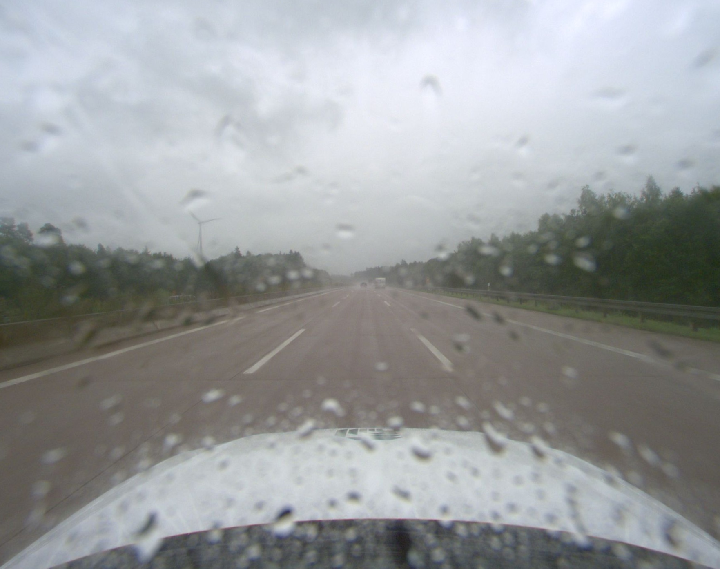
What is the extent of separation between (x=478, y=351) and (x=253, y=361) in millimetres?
4588

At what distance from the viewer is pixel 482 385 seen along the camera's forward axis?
5585 millimetres

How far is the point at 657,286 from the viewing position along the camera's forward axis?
34.5 meters

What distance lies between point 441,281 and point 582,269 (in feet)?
69.0

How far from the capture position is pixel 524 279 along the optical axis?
57939 millimetres

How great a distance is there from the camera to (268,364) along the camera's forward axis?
729 cm

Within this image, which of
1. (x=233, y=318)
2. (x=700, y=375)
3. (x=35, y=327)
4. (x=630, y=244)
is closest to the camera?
(x=700, y=375)

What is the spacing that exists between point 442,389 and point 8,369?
7767 millimetres

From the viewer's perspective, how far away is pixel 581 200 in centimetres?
5084

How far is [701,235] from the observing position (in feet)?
104

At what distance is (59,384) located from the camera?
6.20 metres

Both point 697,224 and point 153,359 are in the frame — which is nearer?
point 153,359

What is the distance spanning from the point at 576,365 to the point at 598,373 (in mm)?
611

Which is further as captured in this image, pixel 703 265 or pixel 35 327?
pixel 703 265

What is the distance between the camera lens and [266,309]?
22.8 m

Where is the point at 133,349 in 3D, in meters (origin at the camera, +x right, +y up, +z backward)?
(-5.37, -1.50, -9.41)

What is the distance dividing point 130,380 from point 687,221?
41.9 m

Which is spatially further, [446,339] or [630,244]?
[630,244]

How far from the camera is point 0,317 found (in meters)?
8.02

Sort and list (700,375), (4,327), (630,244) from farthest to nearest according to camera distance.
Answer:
(630,244) > (4,327) > (700,375)

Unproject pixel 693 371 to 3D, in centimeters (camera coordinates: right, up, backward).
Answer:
(533, -137, -635)

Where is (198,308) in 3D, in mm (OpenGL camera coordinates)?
(-6617, -949, -16178)

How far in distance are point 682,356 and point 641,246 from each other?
33.2 metres
